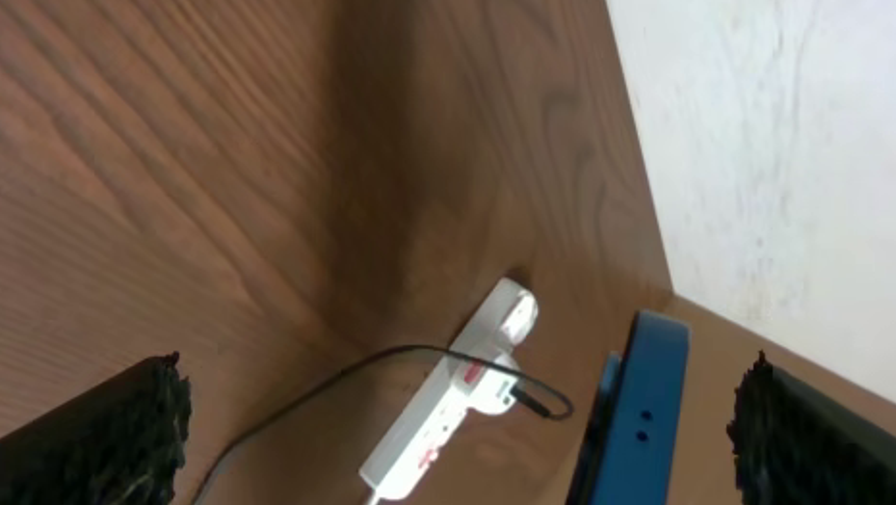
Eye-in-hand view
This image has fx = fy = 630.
Counting only the direction the gripper points, the white adapter near 461,386 is ahead of the jaw tips by 0.31 m.
